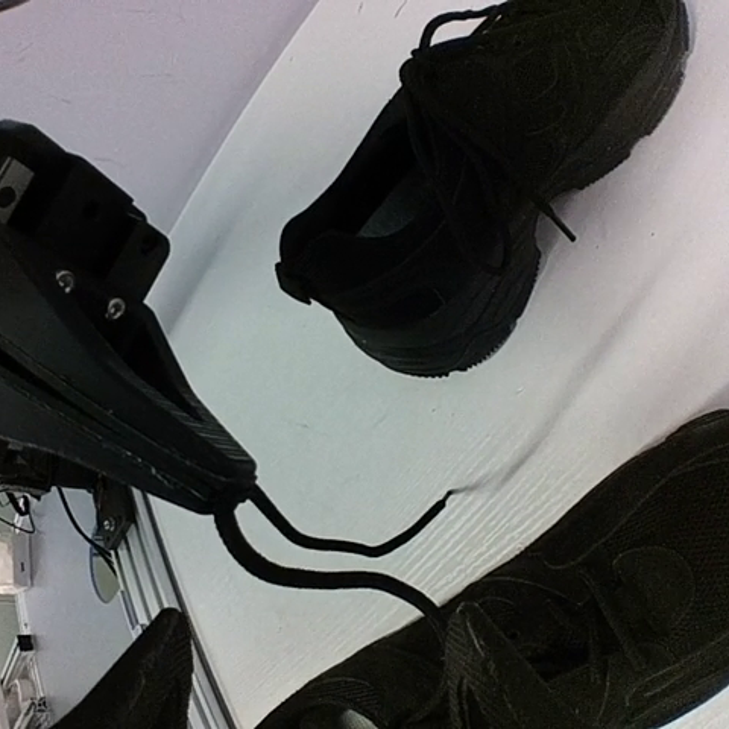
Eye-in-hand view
To reach the shoe at (508, 117), the hand has to go right.
The distance from the camera to the shoe at (508, 117) is 18.9 centimeters.
The gripper-frame vertical offset from the gripper line to the shoe at (508, 117) comes out to 9.4 centimeters up.
